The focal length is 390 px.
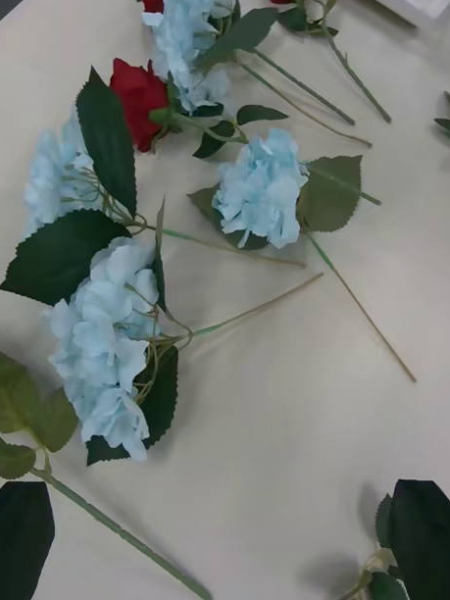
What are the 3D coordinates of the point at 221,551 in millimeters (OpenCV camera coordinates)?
(-3, 214, 322)

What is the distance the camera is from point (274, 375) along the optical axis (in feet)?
1.258

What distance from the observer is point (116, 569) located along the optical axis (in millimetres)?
302

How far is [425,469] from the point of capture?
0.387 meters

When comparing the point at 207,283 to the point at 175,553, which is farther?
the point at 207,283

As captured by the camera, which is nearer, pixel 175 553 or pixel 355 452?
pixel 175 553

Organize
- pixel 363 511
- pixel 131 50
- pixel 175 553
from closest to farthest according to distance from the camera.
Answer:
pixel 175 553 < pixel 363 511 < pixel 131 50

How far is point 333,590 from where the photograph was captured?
33.2 cm

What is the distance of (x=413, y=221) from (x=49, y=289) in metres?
0.435

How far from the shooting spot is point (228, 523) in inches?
13.03

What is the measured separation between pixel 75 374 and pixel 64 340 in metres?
0.031

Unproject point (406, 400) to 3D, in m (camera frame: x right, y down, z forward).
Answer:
(0.193, 0.107, 0.407)

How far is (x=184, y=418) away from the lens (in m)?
0.351

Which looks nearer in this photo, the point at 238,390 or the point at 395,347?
the point at 238,390

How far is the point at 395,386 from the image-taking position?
0.409 meters

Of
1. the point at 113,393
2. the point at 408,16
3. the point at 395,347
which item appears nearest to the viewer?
the point at 113,393

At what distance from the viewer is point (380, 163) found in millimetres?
513

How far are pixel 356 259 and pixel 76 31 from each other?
1.452ft

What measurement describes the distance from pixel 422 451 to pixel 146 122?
44.0 centimetres

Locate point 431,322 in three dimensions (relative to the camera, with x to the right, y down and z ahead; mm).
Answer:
(241, 26, 447)

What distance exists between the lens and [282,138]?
1.204 ft

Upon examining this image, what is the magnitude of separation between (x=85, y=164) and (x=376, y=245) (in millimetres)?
337

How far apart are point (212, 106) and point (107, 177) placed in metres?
0.181
